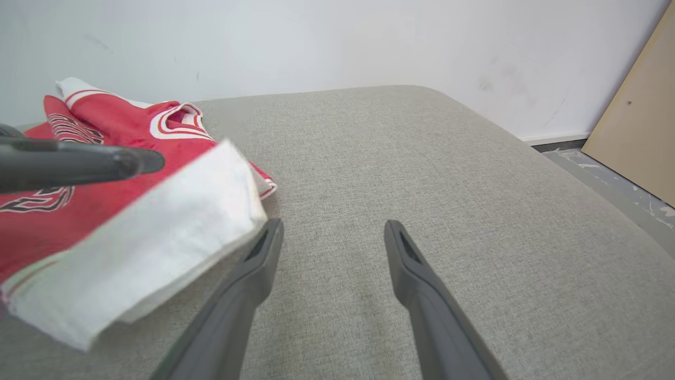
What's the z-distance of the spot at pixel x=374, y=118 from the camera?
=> 34.0 cm.
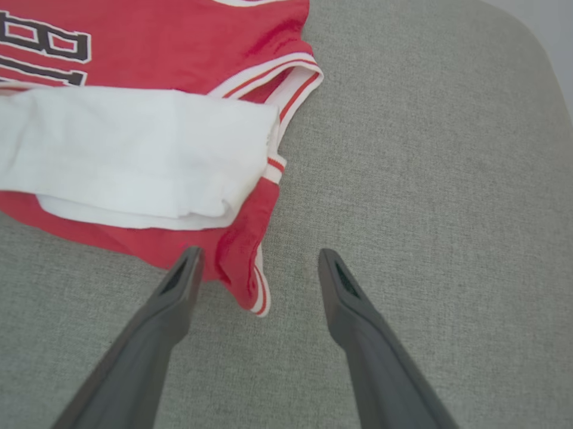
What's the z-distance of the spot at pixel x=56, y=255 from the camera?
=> 13.6 cm.
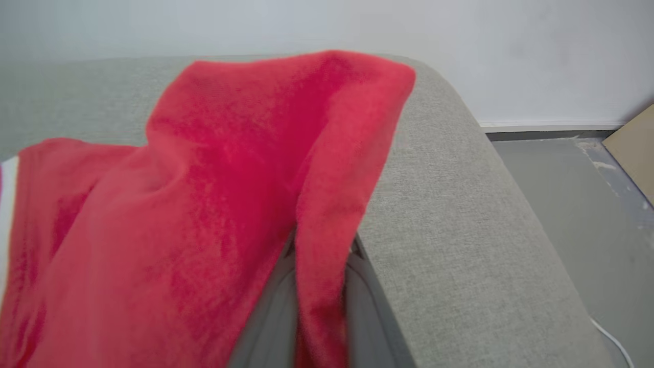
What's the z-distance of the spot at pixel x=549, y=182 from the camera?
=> 74.7 cm.
